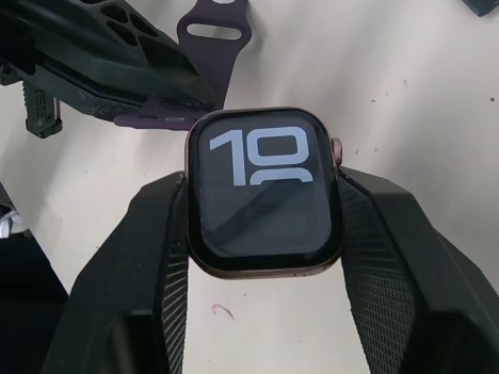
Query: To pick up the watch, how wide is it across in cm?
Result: about 3.2 cm
